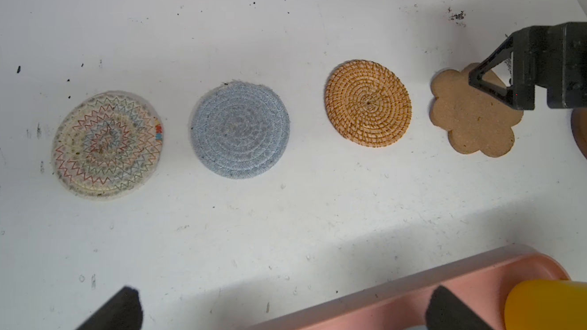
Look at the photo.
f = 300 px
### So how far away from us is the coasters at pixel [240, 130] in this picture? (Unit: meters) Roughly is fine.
That's 0.33 meters.

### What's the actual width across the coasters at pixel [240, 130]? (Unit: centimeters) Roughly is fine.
Maybe 11 centimeters.

